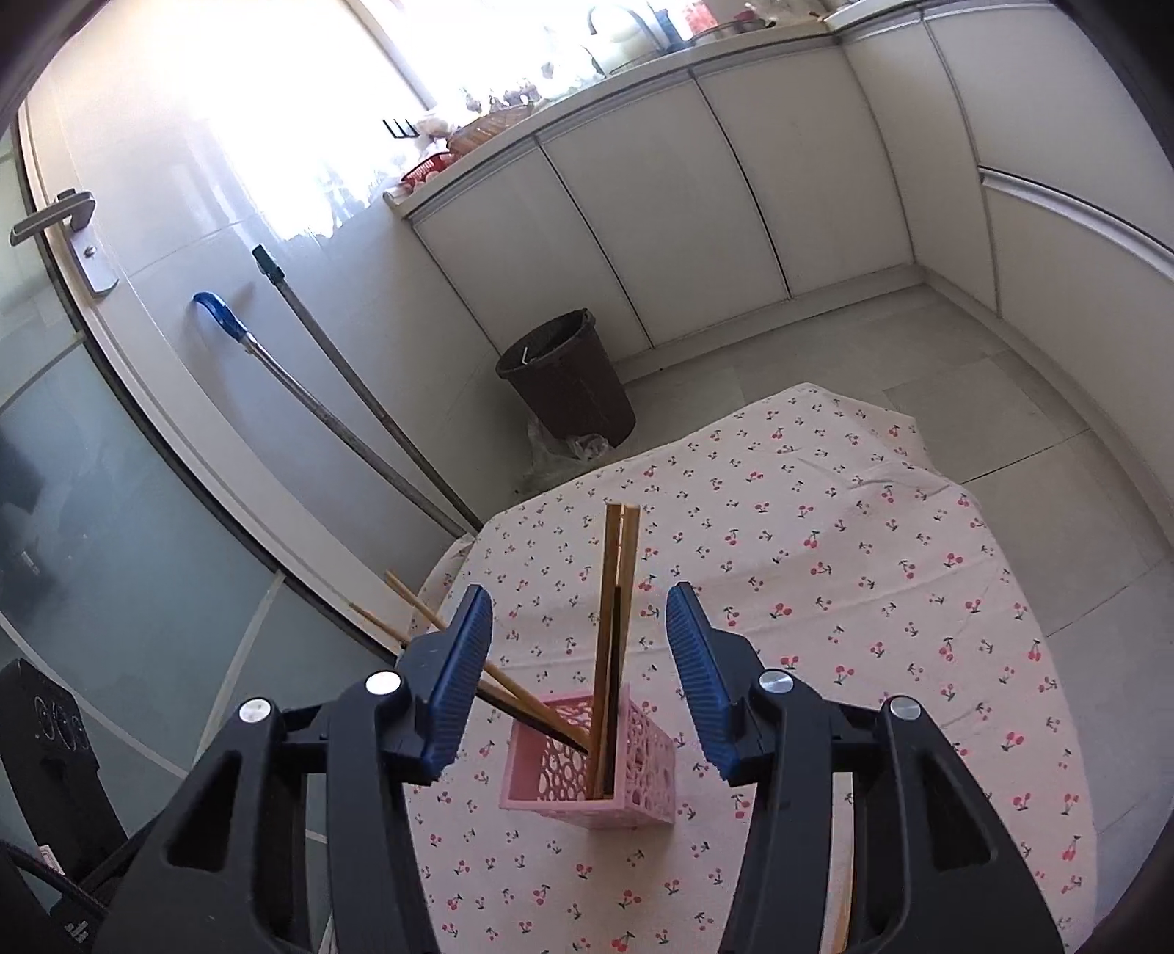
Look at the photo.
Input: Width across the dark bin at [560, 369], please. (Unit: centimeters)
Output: 21.3
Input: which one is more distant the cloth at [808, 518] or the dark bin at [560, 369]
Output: dark bin
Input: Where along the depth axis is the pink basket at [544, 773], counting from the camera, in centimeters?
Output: 24.6
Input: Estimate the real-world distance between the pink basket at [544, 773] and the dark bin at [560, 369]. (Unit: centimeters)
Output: 81.8
